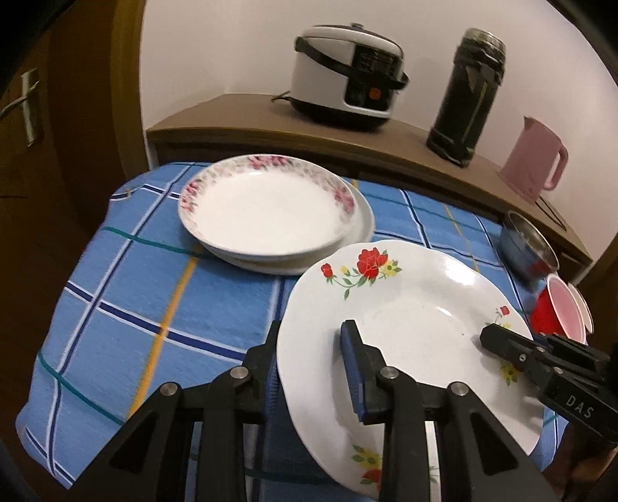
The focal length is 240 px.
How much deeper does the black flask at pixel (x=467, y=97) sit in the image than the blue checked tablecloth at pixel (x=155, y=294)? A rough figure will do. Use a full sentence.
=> The front-to-back separation from the blue checked tablecloth at pixel (x=155, y=294) back to the black flask at pixel (x=467, y=97) is 13 centimetres.
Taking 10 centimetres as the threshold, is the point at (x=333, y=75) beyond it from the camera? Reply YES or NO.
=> YES
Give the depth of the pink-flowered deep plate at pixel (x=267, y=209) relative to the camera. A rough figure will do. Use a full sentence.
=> The range from the camera to the pink-flowered deep plate at pixel (x=267, y=209) is 24 centimetres.
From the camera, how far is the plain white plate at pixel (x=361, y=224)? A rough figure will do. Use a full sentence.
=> Relative to the camera, the plain white plate at pixel (x=361, y=224) sits at a depth of 26 centimetres.
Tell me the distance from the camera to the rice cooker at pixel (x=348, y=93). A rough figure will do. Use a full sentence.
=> From the viewpoint of this photo, the rice cooker at pixel (x=348, y=93) is 31 centimetres away.
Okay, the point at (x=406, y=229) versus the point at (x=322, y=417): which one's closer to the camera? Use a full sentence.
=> Comparing the point at (x=406, y=229) and the point at (x=322, y=417), the smaller distance from the camera belongs to the point at (x=322, y=417).
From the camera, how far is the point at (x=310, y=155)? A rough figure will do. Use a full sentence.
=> The camera's distance to the point at (x=310, y=155) comes out to 34 centimetres.
